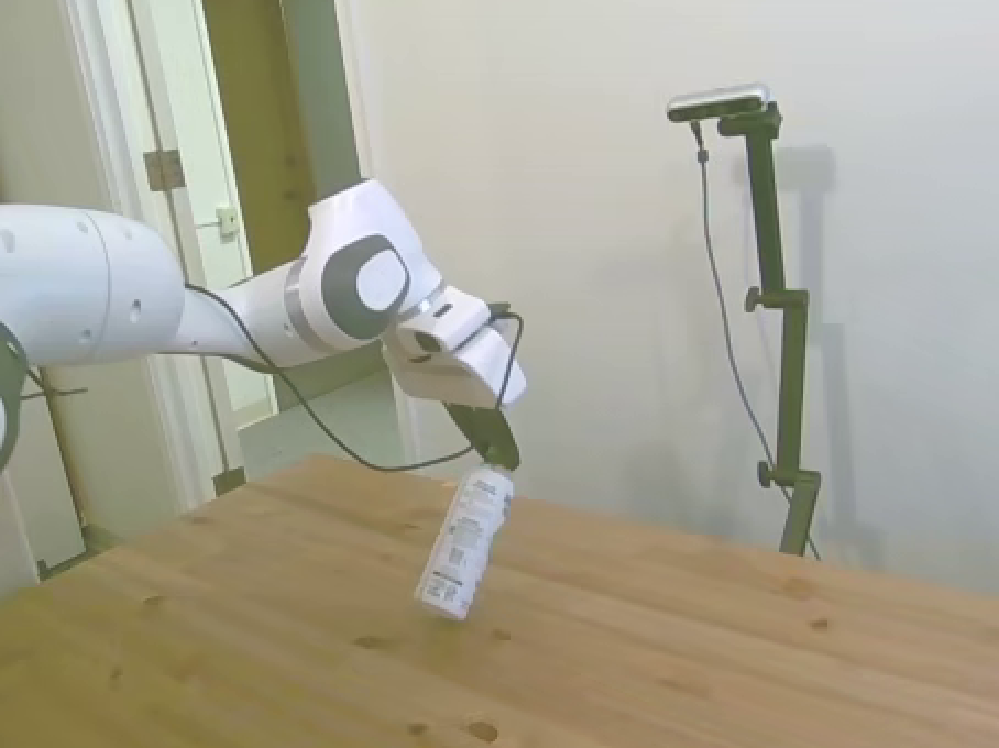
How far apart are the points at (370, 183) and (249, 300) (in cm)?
16.0
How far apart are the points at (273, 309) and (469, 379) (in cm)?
20.0
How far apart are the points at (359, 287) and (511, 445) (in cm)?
27.8
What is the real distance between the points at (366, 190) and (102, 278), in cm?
30.9
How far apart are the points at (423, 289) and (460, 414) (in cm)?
16.6
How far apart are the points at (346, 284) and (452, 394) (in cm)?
20.8
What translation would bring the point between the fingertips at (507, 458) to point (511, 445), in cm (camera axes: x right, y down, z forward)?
0.3, -1.7, -2.5
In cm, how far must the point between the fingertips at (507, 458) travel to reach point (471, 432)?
4.9
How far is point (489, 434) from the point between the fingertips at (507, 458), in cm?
5.4
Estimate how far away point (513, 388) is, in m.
0.833
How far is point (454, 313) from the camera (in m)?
0.827
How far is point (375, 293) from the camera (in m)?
0.765
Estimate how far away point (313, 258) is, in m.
0.765
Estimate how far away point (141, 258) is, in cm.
58.2
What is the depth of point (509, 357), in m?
0.831
